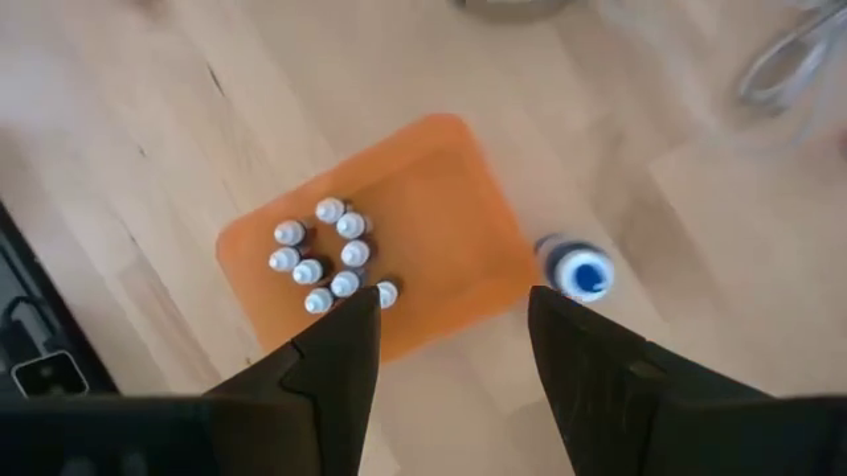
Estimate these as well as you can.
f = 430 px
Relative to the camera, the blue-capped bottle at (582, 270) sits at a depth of 22.8 cm.
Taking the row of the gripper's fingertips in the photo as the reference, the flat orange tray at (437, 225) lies above it.
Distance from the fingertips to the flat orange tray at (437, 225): 22.4 cm.
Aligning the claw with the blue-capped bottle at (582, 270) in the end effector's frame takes 7.4 cm right and 4.0 cm down.
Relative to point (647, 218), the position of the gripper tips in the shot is lower.
